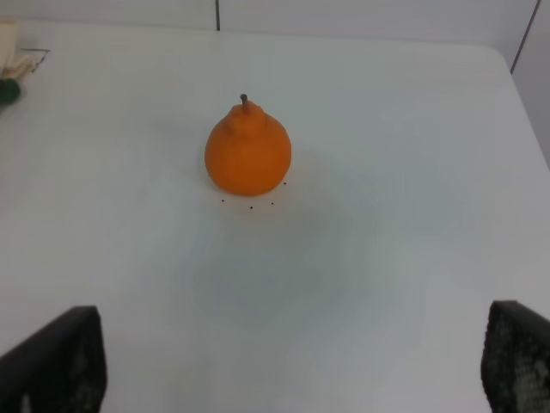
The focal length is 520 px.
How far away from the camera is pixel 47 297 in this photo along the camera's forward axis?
0.42m

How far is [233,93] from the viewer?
604 mm

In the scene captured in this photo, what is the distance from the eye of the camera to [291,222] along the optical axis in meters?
0.48

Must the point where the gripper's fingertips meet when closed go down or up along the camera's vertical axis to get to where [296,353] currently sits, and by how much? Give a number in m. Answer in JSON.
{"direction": "down", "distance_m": 0.080}

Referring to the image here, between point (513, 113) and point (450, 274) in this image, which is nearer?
point (450, 274)

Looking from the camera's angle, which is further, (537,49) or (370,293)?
(537,49)

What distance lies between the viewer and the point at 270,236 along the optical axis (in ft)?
1.54

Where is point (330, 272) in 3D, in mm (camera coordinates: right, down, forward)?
(45, 55, 444)

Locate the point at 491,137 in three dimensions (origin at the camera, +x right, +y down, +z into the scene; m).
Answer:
(0.228, -0.075, 0.563)

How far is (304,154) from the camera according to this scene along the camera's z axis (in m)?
0.54

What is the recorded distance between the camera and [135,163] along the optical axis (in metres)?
0.53

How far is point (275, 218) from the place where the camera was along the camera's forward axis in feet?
1.58

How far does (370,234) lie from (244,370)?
16.8 cm

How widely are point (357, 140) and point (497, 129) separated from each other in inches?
6.07

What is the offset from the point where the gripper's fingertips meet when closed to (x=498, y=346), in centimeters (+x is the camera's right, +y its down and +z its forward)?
(4.5, 0.0, -0.7)

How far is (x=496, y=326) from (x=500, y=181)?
0.44 meters

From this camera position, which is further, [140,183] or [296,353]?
[140,183]

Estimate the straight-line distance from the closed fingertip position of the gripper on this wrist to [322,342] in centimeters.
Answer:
29.3

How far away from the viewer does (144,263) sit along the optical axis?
17.57 inches

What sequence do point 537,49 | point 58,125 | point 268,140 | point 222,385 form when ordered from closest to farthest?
point 222,385, point 268,140, point 58,125, point 537,49

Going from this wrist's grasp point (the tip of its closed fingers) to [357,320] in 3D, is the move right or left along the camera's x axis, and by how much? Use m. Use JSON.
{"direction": "right", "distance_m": 0.061}

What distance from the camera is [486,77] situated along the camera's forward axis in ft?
2.08

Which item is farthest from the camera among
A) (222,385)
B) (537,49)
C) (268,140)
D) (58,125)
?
(537,49)

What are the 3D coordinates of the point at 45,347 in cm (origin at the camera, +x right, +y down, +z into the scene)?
(-4.2, 2.5, 9.6)

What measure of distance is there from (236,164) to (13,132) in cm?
25.9

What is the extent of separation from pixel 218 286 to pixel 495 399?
0.33m

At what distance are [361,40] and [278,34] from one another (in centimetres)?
10.8
